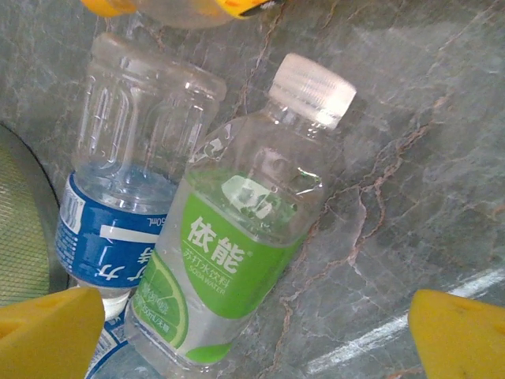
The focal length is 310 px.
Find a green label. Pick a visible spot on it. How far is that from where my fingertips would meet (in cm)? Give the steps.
Where the fingertips would meet: at (256, 302), depth ≈ 9.3 cm
Green label: at (232, 270), depth ≈ 12.1 cm
Forward = object depth - fingertip depth = 12.1 - 9.3 = 2.8 cm
Right of the fingertips ≈ -0.9 cm
Down from the fingertips ≈ -0.3 cm
Total distance = √(forward² + right² + down²) = √(2.8² + (-0.9)² + (-0.3)²) = 3.0 cm
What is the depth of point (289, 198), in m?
0.12
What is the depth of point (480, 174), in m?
0.13
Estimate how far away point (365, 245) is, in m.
0.15
